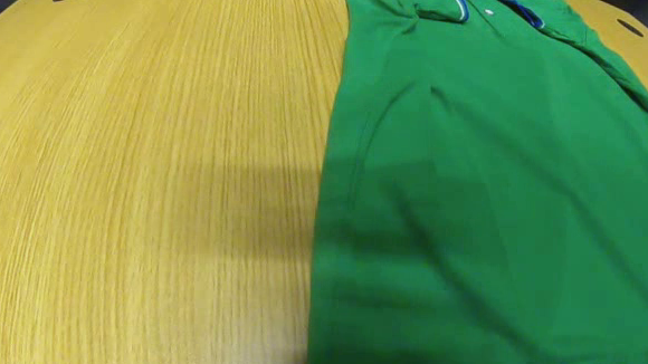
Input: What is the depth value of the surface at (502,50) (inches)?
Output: 10 in or so.
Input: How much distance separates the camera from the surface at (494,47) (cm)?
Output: 25 cm.
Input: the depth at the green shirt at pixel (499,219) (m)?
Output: I'd estimate 0.16 m.
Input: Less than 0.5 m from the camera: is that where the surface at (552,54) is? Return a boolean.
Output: true
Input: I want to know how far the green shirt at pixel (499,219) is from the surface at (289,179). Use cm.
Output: roughly 11 cm
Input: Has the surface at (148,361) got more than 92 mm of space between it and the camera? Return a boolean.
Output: true
